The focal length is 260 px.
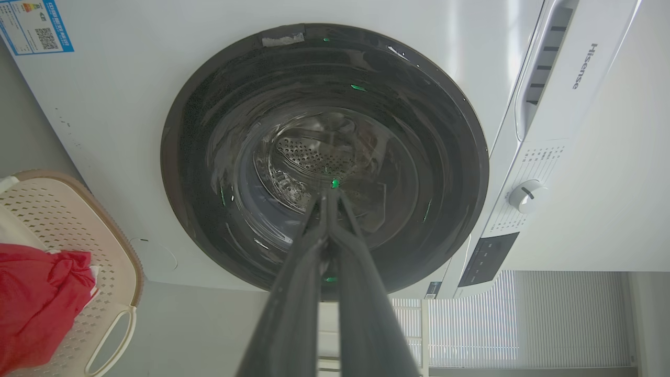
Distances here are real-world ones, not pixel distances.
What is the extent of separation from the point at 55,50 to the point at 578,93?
29.06 inches

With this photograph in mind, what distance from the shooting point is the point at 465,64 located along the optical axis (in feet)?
1.035

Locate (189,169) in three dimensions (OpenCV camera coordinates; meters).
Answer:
(-0.227, -0.017, 0.397)

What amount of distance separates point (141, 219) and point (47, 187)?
19.4 cm

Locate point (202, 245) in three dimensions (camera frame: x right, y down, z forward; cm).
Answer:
(-24.4, 12.2, 47.2)

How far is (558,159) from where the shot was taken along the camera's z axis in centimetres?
40.1

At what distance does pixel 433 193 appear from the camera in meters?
0.407

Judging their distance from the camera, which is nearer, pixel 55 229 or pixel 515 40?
pixel 515 40

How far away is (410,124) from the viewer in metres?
0.352

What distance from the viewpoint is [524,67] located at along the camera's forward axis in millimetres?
317

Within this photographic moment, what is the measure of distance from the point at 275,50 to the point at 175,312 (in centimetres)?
83.9

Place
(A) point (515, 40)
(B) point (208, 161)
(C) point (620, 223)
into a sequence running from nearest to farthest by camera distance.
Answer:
(A) point (515, 40), (B) point (208, 161), (C) point (620, 223)

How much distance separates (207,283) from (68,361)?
0.931 feet

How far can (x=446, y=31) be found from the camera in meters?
0.296

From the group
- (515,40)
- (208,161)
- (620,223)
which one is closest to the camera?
(515,40)

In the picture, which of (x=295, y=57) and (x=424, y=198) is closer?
(x=295, y=57)

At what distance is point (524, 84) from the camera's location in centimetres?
32.9

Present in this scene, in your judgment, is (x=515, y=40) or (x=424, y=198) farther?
(x=424, y=198)

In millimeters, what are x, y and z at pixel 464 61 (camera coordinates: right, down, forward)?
(160, -148, 313)

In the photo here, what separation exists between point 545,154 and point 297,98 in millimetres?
389

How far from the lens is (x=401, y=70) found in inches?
11.90

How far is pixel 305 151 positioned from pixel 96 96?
1.091ft

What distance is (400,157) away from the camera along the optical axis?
403 millimetres
